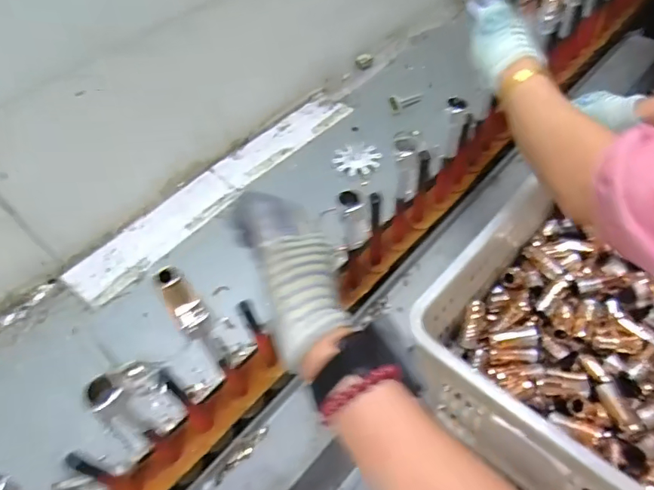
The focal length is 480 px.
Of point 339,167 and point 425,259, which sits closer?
point 425,259

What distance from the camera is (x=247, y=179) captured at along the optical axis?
0.885m

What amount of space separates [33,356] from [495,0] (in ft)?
2.590

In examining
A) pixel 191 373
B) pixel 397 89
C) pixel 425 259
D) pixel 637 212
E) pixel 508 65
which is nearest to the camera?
pixel 637 212

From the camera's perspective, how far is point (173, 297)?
0.456m

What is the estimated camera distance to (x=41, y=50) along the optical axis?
27.29 inches

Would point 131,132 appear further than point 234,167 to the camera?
No

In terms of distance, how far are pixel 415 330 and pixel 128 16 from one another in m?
0.647

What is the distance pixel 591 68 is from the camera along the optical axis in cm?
101.0

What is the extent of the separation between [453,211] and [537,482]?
409 millimetres

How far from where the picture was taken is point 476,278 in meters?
0.645

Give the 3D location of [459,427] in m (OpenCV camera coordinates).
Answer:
(0.177, 0.243, 0.629)

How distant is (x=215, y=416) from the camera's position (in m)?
0.594

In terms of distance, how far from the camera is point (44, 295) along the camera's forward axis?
773 mm

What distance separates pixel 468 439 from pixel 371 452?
36.0 centimetres

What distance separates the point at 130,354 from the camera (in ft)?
2.256

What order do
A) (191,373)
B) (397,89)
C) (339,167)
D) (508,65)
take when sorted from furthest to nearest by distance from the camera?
(397,89)
(339,167)
(191,373)
(508,65)

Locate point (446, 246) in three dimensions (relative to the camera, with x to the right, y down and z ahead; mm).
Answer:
(191, 2, 753)

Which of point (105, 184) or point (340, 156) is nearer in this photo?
point (105, 184)

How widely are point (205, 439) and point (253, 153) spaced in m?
0.534

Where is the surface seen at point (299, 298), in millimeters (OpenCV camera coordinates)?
(-21, 40, 369)

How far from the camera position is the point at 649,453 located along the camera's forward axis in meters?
0.558

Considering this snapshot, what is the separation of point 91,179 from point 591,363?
78.6cm
